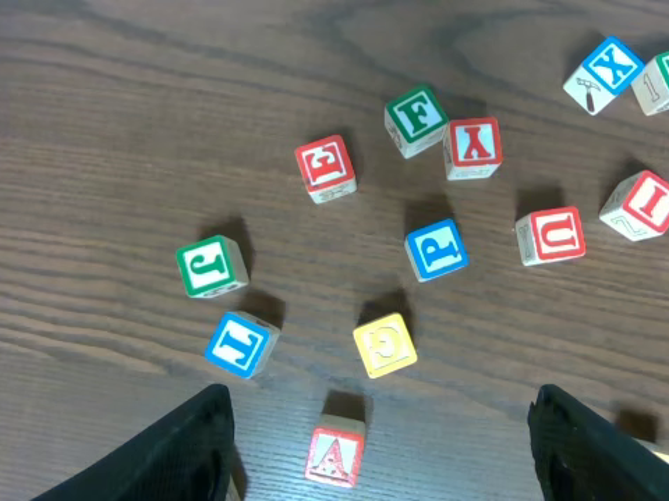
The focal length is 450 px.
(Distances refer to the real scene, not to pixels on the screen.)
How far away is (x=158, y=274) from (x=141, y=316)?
29 millimetres

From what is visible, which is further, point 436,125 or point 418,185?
point 418,185

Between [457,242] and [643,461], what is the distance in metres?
0.210

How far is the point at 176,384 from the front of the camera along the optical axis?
0.986 feet

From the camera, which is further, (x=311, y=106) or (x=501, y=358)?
(x=311, y=106)

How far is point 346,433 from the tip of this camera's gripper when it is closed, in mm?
177

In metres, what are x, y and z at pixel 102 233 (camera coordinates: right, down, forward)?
(-0.154, -0.012, 0.317)

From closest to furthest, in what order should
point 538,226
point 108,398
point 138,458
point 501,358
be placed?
point 138,458 → point 538,226 → point 501,358 → point 108,398

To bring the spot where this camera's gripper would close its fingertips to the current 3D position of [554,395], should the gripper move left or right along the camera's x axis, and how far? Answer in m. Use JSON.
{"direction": "right", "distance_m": 0.033}

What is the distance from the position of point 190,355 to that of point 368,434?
125mm

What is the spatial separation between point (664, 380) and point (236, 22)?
37.7cm

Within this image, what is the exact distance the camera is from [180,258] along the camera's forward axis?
0.279 meters

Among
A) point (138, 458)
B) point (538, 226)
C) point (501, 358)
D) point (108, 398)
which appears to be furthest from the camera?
point (108, 398)

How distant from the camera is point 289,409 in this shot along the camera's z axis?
0.292 meters

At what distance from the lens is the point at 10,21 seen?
343 millimetres

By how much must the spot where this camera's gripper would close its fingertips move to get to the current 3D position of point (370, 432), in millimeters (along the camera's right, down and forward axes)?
(15, 81, 190)

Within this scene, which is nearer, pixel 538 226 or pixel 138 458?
pixel 138 458

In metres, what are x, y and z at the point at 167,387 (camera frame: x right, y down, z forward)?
(-0.106, 0.088, 0.301)

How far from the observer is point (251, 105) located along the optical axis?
318 mm

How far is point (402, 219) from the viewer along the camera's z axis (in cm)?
29.9

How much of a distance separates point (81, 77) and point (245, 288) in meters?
0.191

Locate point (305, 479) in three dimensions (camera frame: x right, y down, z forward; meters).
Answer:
(-0.017, 0.144, 0.286)

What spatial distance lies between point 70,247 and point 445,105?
0.886 feet

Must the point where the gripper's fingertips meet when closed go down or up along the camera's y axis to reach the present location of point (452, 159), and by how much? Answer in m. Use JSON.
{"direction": "up", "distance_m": 0.090}

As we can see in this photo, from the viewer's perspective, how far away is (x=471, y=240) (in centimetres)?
29.3

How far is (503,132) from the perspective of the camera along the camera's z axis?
0.299 meters

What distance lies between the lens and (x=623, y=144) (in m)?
0.290
